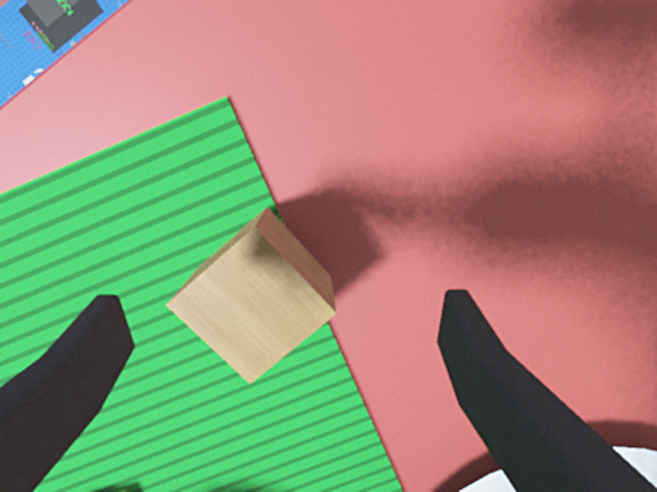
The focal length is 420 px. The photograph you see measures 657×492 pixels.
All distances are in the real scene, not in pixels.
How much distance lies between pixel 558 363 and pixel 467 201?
10.1 cm

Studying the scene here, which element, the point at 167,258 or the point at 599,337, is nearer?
the point at 167,258

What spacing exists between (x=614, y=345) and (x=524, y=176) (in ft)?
0.342

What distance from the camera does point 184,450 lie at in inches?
8.52

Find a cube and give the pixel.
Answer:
[257, 296]

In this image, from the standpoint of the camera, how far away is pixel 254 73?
0.573 feet

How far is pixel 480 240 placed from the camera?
19.8cm

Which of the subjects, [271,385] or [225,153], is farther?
[271,385]

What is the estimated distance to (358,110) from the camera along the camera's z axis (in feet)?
0.592

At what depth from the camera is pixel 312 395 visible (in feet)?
0.695

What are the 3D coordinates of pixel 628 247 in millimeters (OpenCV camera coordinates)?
(145, 1, 202)

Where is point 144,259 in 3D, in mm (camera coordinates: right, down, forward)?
(-84, 6, 190)

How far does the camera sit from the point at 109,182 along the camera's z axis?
0.593 feet

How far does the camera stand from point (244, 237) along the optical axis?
145mm

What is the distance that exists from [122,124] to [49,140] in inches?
1.25

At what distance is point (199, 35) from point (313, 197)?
8.1cm

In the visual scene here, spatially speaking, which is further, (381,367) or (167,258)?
(381,367)

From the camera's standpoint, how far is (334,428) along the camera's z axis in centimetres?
21.7
